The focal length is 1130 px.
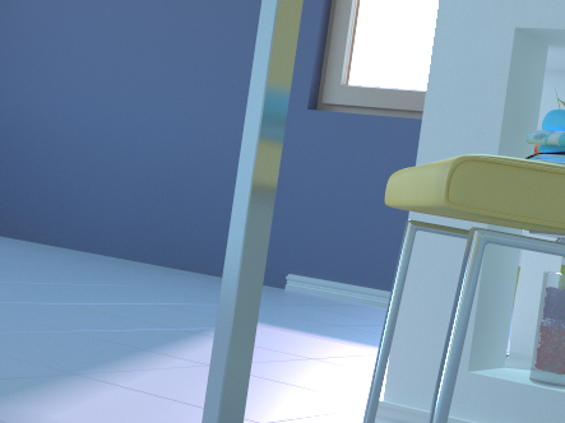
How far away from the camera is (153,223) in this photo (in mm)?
4872

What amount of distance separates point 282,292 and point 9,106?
1900 mm

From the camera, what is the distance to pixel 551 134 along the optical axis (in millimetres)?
956

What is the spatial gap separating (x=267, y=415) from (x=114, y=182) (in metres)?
3.37

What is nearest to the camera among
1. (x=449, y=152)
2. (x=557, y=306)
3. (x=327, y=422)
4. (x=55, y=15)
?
(x=557, y=306)

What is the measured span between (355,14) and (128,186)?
127 cm

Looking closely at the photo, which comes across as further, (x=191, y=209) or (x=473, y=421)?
(x=191, y=209)

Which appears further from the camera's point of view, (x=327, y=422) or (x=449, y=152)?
(x=327, y=422)

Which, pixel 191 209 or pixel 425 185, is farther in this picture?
pixel 191 209

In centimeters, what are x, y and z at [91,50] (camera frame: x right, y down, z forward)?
(-85, -73, 516)

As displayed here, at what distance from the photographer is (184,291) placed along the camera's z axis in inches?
149

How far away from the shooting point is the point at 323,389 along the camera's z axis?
209 centimetres

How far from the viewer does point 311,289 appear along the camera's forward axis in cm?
437

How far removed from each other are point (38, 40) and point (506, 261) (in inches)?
161

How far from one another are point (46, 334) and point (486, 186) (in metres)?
1.71

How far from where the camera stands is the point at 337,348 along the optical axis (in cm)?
274

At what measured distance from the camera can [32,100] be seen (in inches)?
211

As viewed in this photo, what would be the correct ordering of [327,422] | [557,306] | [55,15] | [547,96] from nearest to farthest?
[557,306], [327,422], [547,96], [55,15]

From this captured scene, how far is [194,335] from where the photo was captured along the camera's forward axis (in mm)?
2633

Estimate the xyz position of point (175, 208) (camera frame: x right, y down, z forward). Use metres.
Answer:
(-0.45, -0.01, 4.81)

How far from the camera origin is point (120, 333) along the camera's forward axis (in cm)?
251

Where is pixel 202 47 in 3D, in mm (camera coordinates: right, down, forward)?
(-334, -689, 4791)

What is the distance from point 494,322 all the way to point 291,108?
294 cm
